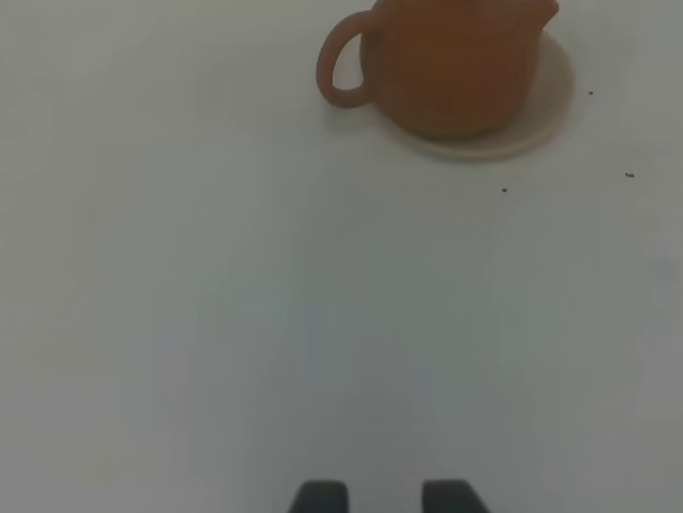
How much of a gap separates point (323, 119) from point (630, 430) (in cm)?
20.4

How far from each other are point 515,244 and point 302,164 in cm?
10.7

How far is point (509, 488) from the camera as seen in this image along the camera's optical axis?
330 millimetres

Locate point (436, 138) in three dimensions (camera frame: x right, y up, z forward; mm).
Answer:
(45, 56, 427)

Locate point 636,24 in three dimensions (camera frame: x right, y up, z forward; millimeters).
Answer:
(148, 116, 453)

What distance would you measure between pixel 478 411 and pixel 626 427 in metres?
0.055

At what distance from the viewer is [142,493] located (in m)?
0.340

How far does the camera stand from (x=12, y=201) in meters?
0.427

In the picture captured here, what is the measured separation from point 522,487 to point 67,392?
18.4cm

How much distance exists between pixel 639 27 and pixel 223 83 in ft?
0.689

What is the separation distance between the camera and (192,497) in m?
0.338

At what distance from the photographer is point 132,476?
13.57 inches

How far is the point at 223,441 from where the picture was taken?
0.349m

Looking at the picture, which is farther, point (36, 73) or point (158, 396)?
point (36, 73)

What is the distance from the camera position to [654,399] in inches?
13.51

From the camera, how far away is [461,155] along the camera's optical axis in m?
0.416

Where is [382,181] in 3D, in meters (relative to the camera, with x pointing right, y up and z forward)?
(0.019, 0.035, 0.413)

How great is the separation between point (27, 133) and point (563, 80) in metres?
0.264

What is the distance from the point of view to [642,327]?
1.183 ft

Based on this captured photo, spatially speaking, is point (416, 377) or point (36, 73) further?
point (36, 73)
